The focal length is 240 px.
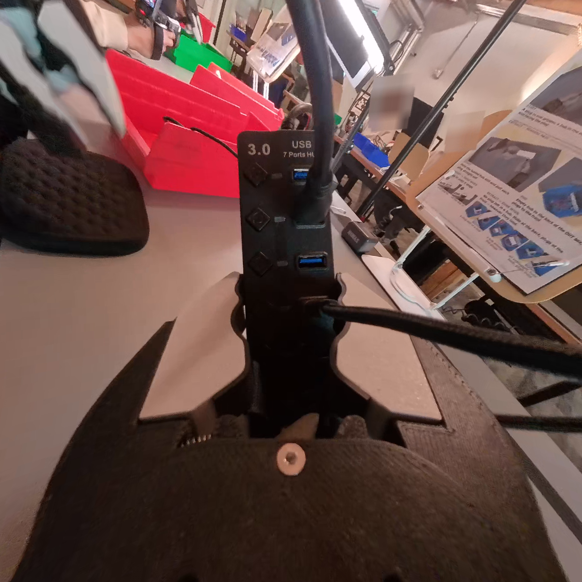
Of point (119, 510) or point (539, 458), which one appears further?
point (539, 458)

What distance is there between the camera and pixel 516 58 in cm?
352.6

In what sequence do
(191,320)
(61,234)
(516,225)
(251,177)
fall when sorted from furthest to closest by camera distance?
1. (516,225)
2. (61,234)
3. (251,177)
4. (191,320)

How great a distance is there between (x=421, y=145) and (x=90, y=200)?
210.4 centimetres

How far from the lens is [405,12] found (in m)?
4.132

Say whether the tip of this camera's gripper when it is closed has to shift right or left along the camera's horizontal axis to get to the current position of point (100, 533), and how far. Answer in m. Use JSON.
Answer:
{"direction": "left", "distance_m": 0.031}

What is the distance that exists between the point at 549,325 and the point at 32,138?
1867mm

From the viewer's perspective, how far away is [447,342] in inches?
2.33

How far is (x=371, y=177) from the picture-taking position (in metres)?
2.098

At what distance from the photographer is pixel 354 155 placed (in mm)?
2052

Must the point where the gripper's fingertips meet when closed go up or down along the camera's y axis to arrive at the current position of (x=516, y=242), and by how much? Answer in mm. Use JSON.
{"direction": "up", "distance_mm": 74}

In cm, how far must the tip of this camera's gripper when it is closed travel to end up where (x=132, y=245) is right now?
22.0

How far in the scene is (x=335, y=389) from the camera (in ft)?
0.241

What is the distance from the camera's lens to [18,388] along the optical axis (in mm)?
161

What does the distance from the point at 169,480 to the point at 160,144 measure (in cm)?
38.3

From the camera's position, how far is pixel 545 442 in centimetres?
45.8

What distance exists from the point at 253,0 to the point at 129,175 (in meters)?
6.435

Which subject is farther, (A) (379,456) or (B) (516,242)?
(B) (516,242)

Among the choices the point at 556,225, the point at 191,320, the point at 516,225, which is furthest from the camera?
the point at 516,225

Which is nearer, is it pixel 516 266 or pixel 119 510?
pixel 119 510

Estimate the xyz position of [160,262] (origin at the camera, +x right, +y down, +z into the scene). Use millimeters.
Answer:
(-153, -33, 287)

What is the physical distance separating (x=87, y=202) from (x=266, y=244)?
0.269 meters

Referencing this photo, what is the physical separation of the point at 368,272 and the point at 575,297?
7.047 ft

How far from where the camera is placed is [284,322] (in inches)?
4.63

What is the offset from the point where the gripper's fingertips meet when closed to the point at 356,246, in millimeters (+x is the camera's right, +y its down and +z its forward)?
(161, -99, 451)

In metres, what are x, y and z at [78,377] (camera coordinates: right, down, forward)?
(-0.157, 0.064, 0.180)

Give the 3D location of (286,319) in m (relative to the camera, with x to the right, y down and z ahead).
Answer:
(-0.002, 0.014, 0.118)
